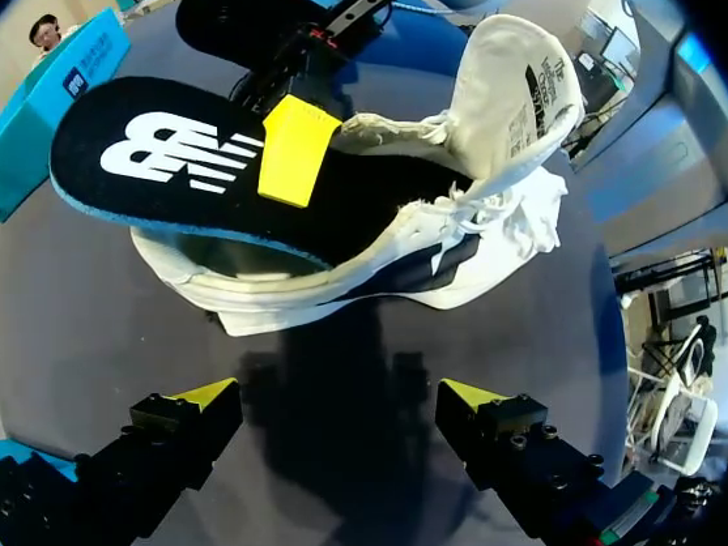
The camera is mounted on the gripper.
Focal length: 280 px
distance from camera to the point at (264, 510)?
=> 15 centimetres
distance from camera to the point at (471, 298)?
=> 19 centimetres
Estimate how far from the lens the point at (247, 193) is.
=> 8 centimetres
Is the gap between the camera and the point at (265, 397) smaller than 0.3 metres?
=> yes
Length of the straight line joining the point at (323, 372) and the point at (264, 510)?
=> 13 centimetres
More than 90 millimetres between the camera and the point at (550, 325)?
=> yes
